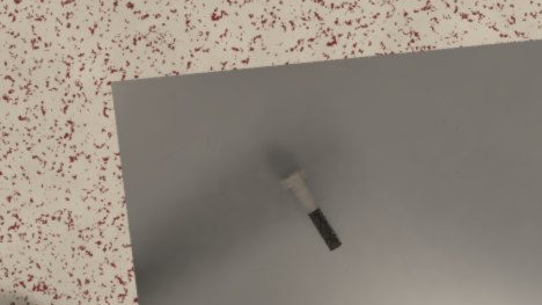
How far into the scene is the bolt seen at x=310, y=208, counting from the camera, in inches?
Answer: 14.9 inches
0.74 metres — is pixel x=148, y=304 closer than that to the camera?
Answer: yep
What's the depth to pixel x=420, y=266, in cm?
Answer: 38.9 centimetres
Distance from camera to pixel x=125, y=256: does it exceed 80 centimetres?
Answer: nope
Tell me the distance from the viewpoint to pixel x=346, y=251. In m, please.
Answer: 0.392 metres
